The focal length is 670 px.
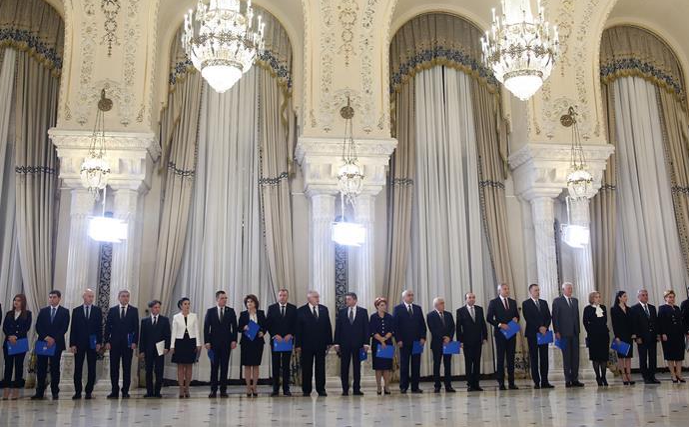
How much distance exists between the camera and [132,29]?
1024 cm

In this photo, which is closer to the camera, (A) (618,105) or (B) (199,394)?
(B) (199,394)

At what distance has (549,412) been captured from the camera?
6.71 metres

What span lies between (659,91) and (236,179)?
8.26 metres

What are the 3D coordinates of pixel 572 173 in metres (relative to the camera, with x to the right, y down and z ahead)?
(3.54, -0.63, 10.66)

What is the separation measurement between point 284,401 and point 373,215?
342 centimetres

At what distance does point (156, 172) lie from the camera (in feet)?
36.5

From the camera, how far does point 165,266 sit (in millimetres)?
10595

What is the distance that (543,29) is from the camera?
855 cm

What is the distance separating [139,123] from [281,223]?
2786 mm

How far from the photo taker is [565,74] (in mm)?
11478

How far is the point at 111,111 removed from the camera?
391 inches

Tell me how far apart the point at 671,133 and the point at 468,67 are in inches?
159

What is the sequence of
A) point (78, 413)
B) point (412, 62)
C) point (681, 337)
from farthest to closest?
point (412, 62)
point (681, 337)
point (78, 413)

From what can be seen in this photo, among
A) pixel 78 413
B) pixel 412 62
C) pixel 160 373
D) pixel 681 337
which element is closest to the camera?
pixel 78 413

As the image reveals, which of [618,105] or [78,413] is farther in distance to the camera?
[618,105]

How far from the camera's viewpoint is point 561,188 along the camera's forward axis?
11.2 meters

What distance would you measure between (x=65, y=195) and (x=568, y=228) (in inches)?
319

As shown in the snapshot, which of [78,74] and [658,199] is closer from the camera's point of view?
[78,74]

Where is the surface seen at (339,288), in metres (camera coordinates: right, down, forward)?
(-0.09, 1.18, 10.60)

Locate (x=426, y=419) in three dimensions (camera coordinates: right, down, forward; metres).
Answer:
(0.75, 1.89, 6.29)

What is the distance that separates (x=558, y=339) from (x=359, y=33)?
219 inches

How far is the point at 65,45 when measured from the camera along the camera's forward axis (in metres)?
10.0
